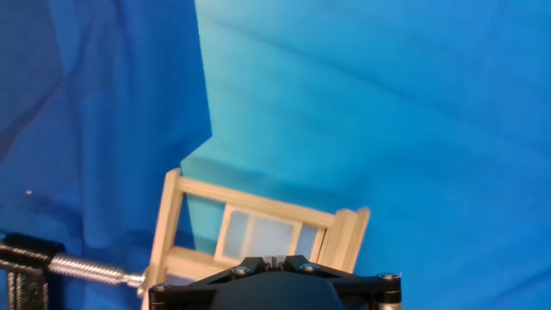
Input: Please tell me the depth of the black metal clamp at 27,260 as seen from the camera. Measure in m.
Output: 0.27 m
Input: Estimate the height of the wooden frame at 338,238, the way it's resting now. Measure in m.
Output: 0.03 m
